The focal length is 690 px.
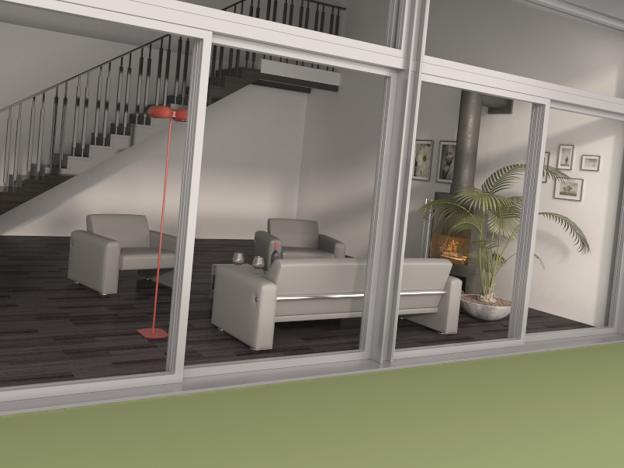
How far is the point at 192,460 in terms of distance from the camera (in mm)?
3395

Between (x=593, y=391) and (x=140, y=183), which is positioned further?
(x=140, y=183)

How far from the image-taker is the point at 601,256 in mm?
7289

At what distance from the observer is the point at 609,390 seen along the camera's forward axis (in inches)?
201

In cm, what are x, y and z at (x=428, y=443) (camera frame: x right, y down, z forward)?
(64, 115, 384)

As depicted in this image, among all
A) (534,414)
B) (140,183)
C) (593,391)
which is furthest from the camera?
(140,183)

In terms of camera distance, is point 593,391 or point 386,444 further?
point 593,391

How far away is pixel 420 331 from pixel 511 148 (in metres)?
3.08

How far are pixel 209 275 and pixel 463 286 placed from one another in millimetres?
3128

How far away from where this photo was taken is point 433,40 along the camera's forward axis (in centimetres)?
955

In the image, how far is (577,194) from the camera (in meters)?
7.53

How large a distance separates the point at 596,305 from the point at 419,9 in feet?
13.3

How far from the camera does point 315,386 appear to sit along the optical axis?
4634 mm

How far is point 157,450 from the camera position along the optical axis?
347cm

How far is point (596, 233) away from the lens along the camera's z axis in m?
7.34

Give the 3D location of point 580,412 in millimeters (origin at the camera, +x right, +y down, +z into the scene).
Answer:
(1767, 1174, 4557)

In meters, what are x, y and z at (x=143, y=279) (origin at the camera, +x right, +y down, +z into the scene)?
(-1.85, 0.50, 7.71)

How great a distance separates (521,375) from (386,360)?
1.04m

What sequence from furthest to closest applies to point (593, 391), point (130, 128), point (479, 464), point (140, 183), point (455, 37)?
point (140, 183) > point (130, 128) > point (455, 37) > point (593, 391) > point (479, 464)

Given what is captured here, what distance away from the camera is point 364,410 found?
4266mm

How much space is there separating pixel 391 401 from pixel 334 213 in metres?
7.23

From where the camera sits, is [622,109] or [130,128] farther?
[130,128]

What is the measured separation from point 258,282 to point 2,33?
6679mm
